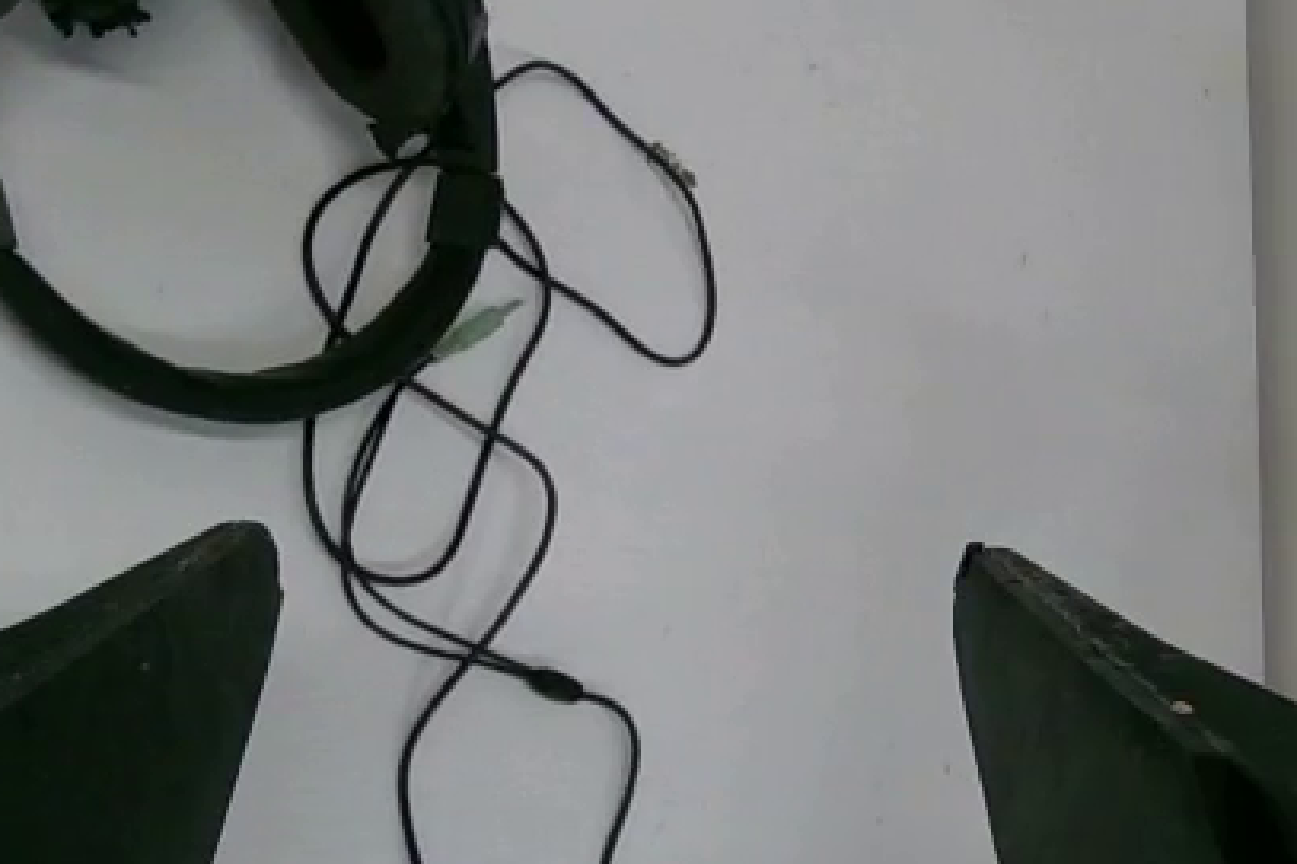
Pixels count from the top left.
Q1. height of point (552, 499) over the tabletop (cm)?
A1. Around 0.0 centimeters.

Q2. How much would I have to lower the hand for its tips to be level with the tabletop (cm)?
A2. Around 27.5 centimeters.

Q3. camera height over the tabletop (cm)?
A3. Around 39.3 centimeters.

